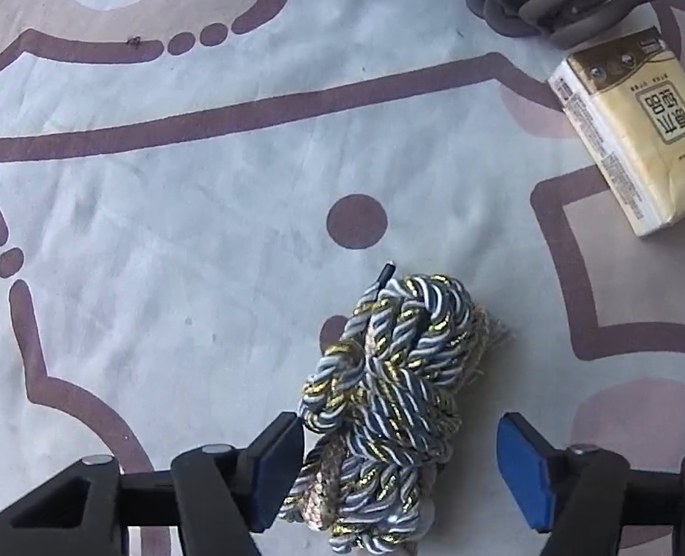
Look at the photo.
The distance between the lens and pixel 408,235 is 19.5 cm.
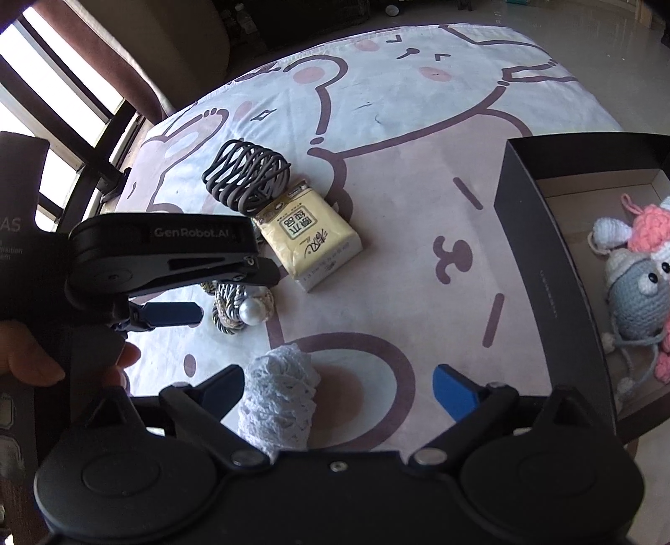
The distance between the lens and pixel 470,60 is 29.8 cm.
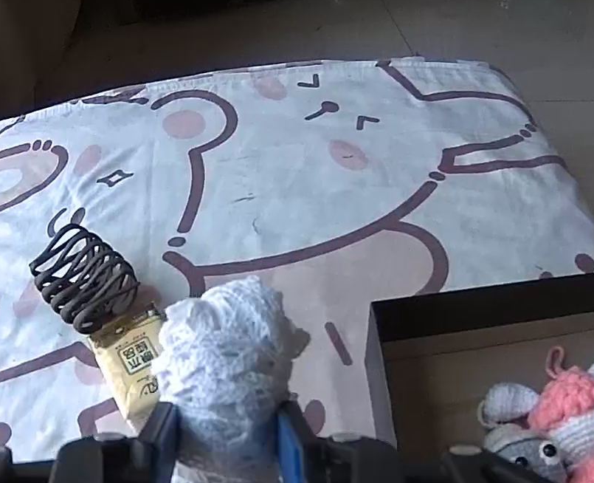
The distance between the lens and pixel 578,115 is 81.9 cm.
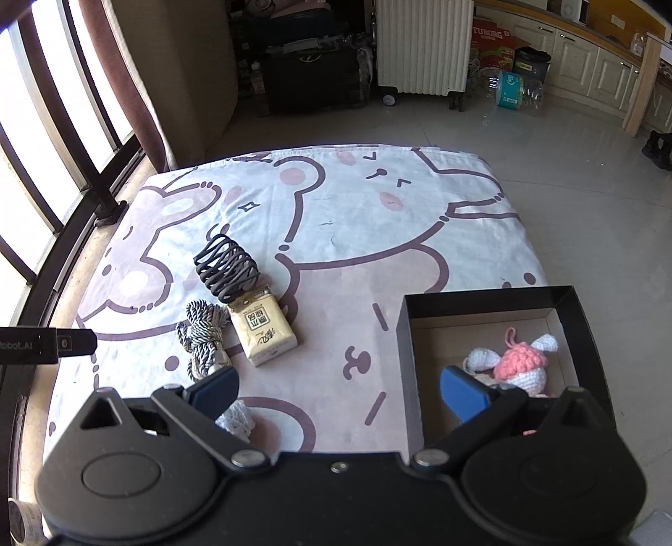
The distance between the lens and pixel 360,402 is 29.6 cm.
